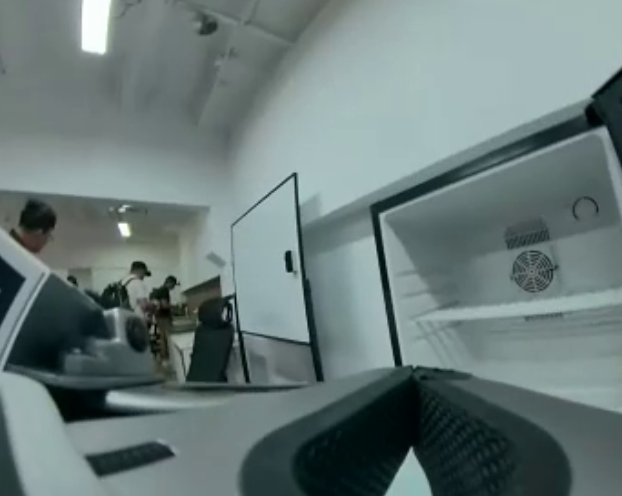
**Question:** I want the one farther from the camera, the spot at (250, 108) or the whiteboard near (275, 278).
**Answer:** spot at (250, 108)

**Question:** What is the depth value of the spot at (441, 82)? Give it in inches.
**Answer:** 32.2

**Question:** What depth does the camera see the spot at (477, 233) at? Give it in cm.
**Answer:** 48.9

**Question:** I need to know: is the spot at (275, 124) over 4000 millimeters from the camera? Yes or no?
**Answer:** no

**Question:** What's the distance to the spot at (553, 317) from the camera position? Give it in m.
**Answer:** 0.352

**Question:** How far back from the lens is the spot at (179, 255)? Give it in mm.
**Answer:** 4293

